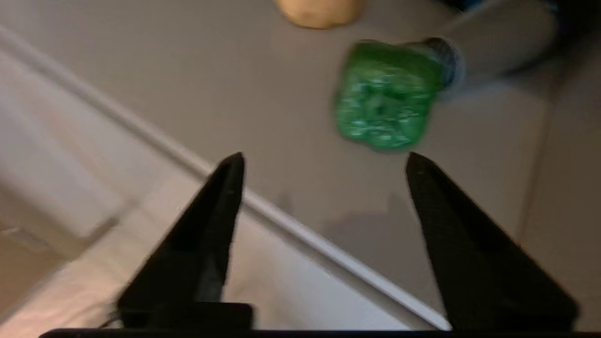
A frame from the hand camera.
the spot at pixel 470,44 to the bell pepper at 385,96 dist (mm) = 110
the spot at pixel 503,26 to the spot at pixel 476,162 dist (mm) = 127
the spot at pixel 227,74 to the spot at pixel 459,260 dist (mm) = 259
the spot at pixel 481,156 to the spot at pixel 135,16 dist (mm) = 382
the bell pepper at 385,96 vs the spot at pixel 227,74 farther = spot at pixel 227,74
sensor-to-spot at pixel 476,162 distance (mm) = 232
